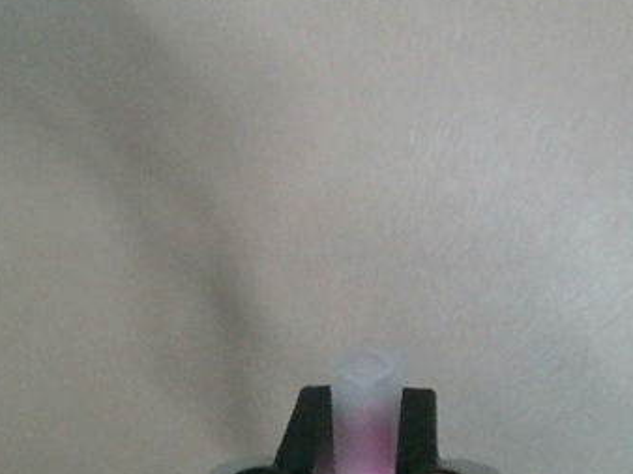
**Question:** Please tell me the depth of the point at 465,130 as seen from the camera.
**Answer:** It's 260 millimeters away.

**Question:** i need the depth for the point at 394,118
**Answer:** Somewhere near 258 millimeters.

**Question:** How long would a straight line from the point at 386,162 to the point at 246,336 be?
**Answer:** About 85 millimeters, straight-line.

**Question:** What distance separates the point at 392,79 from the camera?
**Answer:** Depth: 254 millimeters.

